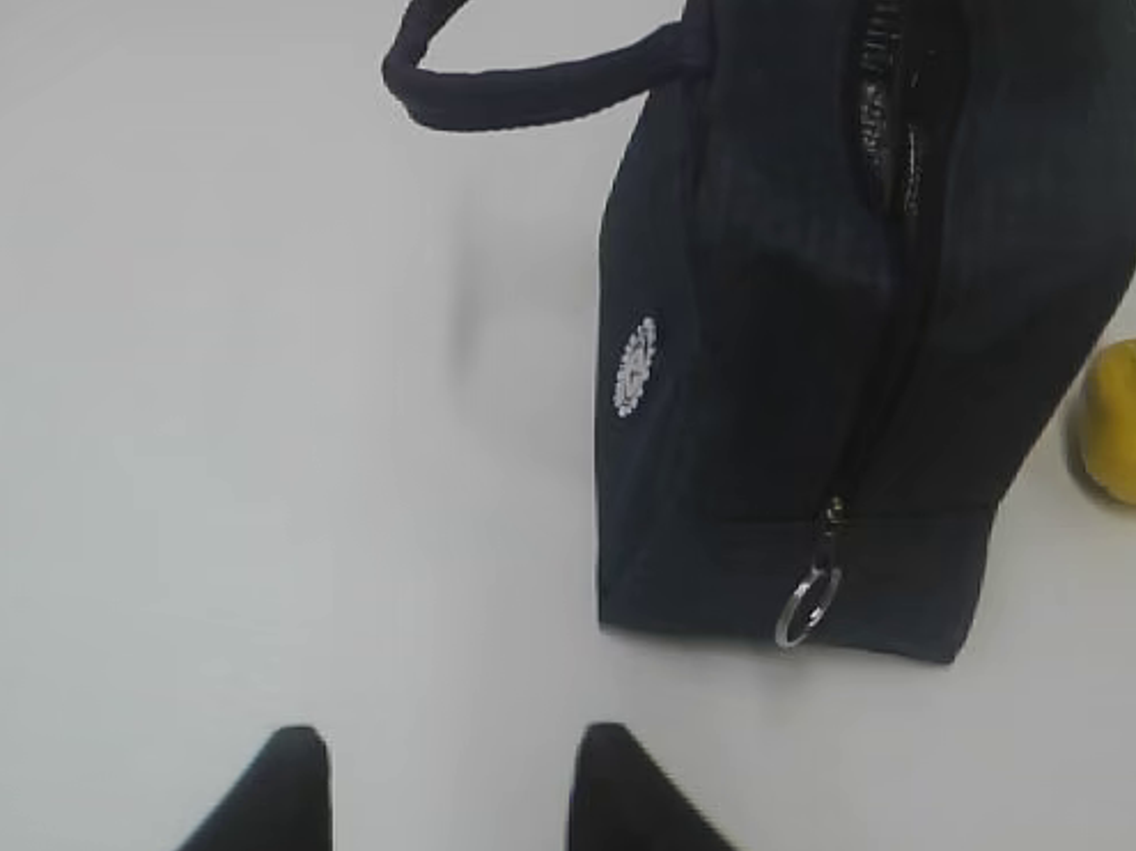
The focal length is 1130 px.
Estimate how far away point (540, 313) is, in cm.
51.7
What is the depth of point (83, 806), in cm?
38.7
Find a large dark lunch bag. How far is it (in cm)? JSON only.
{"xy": [877, 214], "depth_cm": 28.7}
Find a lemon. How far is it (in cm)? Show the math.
Position in the image: (1123, 391)
Edges: (1119, 342), (1119, 501)
Apparent size = 501 - 342 = 159 px
Physical size ≈ 6.4 cm
Distance from the camera = focal length * physical size / apparent size = 1130 * 6.4 / 159 = 45.5 cm
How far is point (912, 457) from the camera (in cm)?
32.5
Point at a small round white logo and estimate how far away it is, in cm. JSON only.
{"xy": [639, 356], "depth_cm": 39.8}
